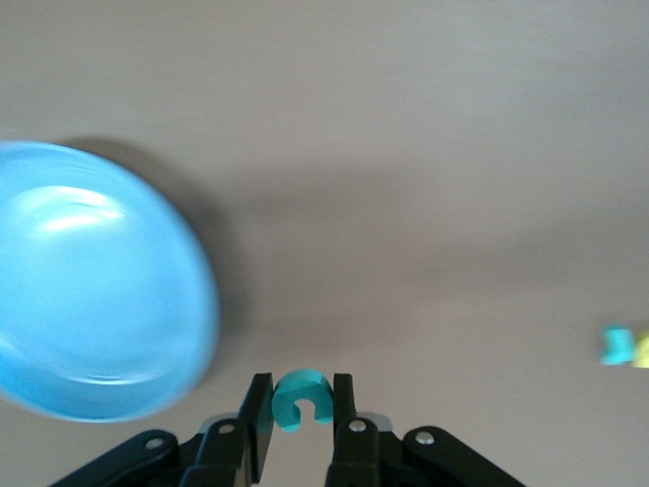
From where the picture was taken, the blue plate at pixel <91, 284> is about 27.5 cm away.
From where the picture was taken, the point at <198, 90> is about 23.5 cm away.
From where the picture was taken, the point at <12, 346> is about 28.8 cm away.
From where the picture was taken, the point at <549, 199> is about 23.8 cm away.
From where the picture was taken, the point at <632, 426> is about 27.9 cm away.
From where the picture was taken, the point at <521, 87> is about 22.1 cm away.
